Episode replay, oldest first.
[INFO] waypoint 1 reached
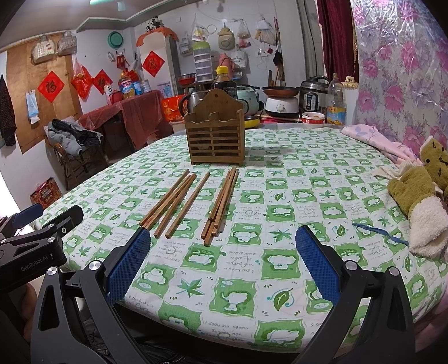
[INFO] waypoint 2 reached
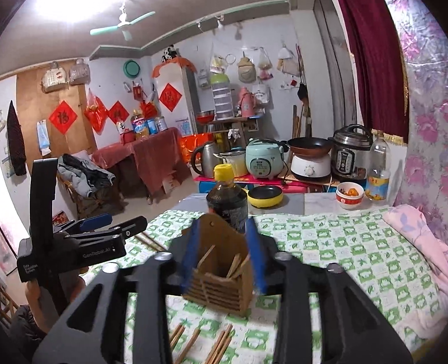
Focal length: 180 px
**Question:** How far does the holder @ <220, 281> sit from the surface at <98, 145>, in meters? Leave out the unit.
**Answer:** 2.610

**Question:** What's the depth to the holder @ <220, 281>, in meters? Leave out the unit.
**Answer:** 0.249

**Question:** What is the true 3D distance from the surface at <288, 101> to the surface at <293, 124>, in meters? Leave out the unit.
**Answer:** 0.323

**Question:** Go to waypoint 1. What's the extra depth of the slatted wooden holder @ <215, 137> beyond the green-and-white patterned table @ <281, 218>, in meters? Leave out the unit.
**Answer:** 0.177

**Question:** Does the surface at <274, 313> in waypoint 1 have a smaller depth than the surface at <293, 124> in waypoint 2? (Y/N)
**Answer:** Y.

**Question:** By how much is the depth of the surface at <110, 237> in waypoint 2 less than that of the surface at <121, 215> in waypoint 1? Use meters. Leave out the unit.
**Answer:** 0.151

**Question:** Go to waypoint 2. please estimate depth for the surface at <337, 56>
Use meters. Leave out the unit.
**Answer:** 1.395

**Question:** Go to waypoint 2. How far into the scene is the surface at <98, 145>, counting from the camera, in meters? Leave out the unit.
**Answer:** 2.021

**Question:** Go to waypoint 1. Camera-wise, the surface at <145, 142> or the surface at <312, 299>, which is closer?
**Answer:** surface at <312, 299>

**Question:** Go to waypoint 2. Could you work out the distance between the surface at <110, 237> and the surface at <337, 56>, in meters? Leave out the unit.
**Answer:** 2.497

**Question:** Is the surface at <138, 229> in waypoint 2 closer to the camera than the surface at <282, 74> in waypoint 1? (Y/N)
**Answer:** Y.

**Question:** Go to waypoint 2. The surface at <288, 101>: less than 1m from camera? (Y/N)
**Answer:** N.

